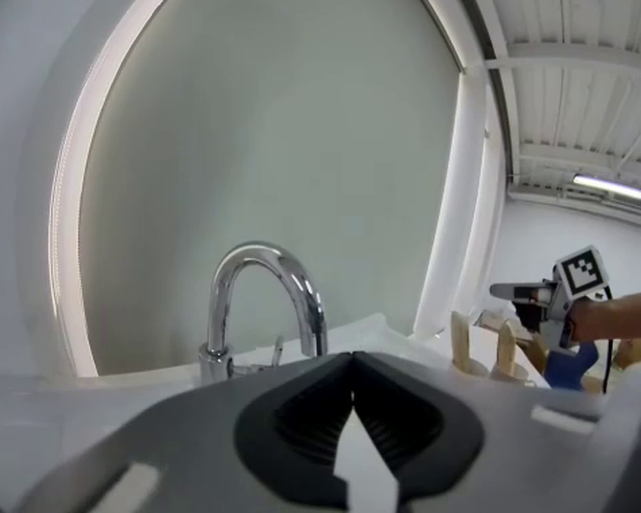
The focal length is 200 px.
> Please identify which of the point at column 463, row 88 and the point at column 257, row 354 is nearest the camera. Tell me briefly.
It looks like the point at column 257, row 354 is nearer.
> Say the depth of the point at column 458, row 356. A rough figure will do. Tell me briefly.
I'd estimate 13 in.
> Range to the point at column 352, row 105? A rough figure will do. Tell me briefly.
Close to 21 in.
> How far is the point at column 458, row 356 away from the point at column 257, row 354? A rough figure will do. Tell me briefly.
It's about 15 in.
